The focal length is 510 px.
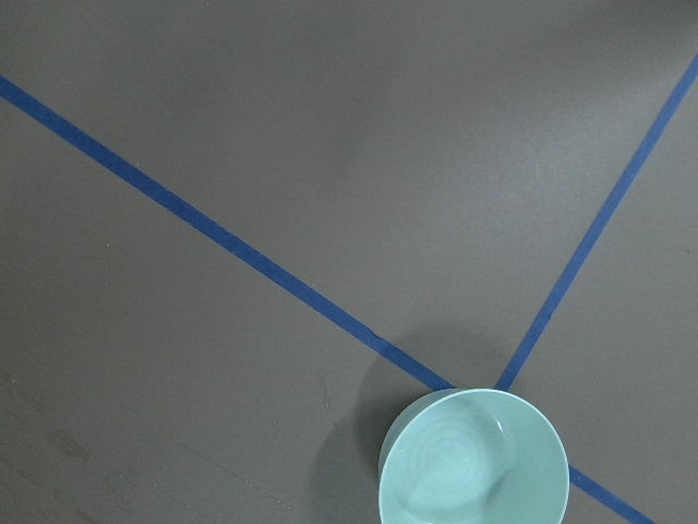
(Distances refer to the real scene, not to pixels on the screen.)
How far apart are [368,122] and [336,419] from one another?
0.632 ft

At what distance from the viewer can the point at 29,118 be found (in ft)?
0.956

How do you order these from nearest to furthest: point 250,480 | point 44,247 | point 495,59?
point 44,247
point 250,480
point 495,59

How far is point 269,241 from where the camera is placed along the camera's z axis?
0.317 m

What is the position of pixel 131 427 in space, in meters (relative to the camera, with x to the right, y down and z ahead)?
(-0.130, 0.098, 0.303)

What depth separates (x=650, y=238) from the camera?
36.7 centimetres

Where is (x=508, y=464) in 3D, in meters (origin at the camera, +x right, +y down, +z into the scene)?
(0.107, 0.134, 0.339)

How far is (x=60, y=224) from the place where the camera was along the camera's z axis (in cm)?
29.5

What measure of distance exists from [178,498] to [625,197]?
36.2cm

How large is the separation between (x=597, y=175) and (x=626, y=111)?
0.052 m

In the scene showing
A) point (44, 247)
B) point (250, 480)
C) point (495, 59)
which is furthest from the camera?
point (495, 59)

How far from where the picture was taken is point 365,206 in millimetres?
328

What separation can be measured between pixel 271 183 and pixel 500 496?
255 millimetres

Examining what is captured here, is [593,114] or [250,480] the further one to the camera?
[593,114]

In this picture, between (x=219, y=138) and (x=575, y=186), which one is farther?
(x=575, y=186)

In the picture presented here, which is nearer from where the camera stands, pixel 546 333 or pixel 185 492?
pixel 185 492

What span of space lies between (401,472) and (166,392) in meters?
0.158

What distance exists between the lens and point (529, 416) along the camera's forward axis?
30.8cm

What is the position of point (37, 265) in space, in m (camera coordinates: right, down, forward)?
(-0.180, 0.001, 0.293)

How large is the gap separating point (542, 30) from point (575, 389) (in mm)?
251

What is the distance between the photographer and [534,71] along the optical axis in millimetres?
348

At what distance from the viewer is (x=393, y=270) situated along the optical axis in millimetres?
332

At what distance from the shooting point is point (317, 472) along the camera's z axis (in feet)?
1.064
